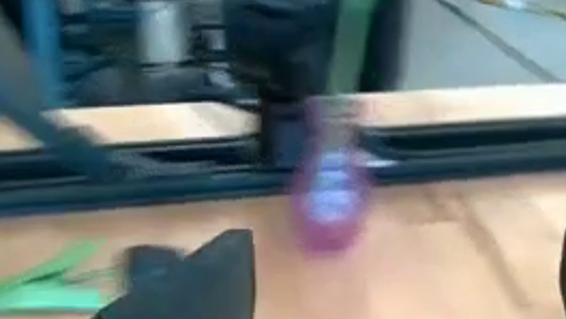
From the camera's viewpoint, the closer of the spot at pixel (174, 247) and the spot at pixel (532, 202) is the spot at pixel (174, 247).
From where the picture was taken, the spot at pixel (3, 148) is about 65.2 cm away.
Along the camera's viewing axis, the spot at pixel (286, 245) is 52.9 cm out.
The depth of the spot at pixel (262, 163) is 59.9 cm.
The spot at pixel (69, 178) sits 58.6 cm from the camera.
Going straight from the spot at pixel (69, 178) to the spot at pixel (286, 245) covers 19.2 cm.
